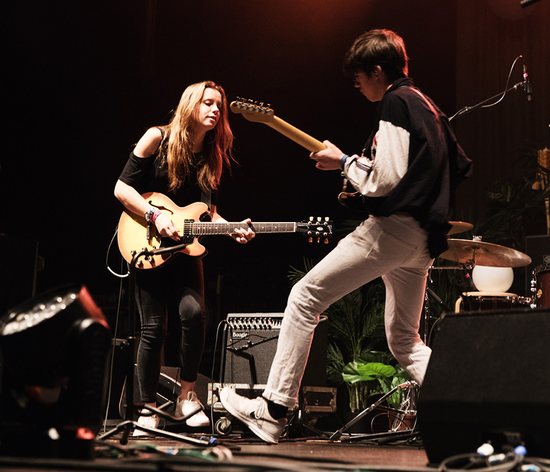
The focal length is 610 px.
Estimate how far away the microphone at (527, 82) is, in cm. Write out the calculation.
Edge pixels: (522, 65), (531, 99)
Actual span across the view ≈ 24.5 cm
Span in pixels = √((531 − 522)² + (99 − 65)²) = 35 px
Distance from the camera = focal length × actual span / span in pixels = 610 × 24.5 / 35 = 427.0 cm
